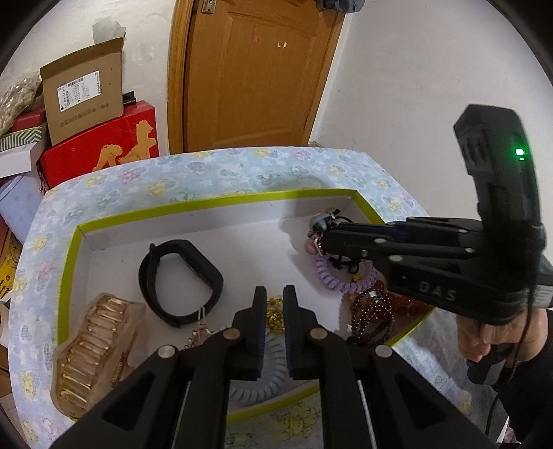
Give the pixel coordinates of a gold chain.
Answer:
[275,313]

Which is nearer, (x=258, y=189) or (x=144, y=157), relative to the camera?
(x=258, y=189)

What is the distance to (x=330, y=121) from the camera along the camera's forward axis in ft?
3.995

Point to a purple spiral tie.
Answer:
(332, 280)

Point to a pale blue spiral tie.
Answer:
(256,390)

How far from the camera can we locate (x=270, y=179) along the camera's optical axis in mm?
257

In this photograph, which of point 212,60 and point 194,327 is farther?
point 212,60

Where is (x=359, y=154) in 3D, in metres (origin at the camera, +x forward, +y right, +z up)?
(0.377, 0.173, 0.164)

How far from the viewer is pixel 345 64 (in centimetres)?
92.1

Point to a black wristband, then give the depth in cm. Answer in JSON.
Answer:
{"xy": [180, 282], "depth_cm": 14.7}

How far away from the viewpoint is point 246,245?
18.1 centimetres

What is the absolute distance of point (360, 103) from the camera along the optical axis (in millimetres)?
1001

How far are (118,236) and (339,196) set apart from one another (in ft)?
0.717

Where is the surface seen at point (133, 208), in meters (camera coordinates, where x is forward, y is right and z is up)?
(0.186, -0.146, 0.030)

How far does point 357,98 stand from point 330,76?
0.224 metres

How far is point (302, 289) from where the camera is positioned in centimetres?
16.4

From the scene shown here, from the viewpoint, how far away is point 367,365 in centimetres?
6.4

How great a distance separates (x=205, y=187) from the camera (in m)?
0.223

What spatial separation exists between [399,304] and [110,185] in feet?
1.100

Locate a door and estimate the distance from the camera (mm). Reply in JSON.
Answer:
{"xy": [256, 69], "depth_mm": 712}

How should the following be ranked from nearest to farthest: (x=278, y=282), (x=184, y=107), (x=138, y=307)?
(x=138, y=307)
(x=278, y=282)
(x=184, y=107)

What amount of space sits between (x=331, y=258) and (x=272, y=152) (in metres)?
0.197
